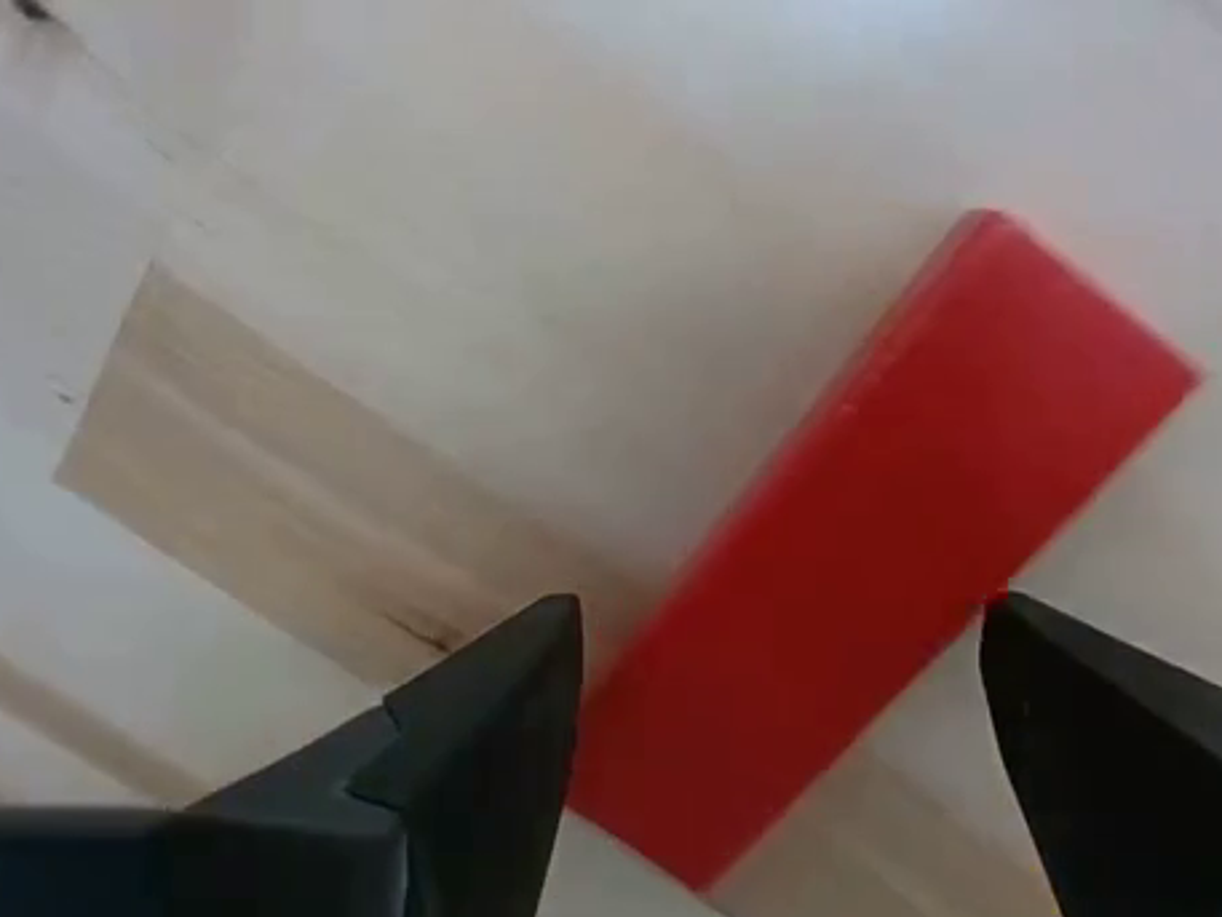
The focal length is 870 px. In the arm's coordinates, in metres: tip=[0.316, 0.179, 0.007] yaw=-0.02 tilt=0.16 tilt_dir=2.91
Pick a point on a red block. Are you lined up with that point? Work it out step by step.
Red block: pixel (715, 723)
Going straight down, the gripper lands at: (784, 634)
Offset right in the image: about -0.009 m
Offset up in the image: about -0.013 m
Image right, in the arm's axes = (cos(yaw), sin(yaw)) = (cos(-0.02), sin(-0.02)) = (1.000, -0.020)
Image up, in the arm's axes = (-sin(yaw), cos(yaw)) = (0.020, 1.000)
Move = offset right * image right + offset up * image up = -0.009 * (1.000, -0.020) + (-0.013) * (0.020, 1.000) = (-0.009, -0.013) m
New position = tip + move = (0.316, 0.179) + (-0.009, -0.013) = (0.307, 0.166) m
Distance to move = sqrt((-0.009)^2 + (-0.013)^2) = 0.016 m
Lined up (within 0.02 m)? 0.016 < 0.02, so yes
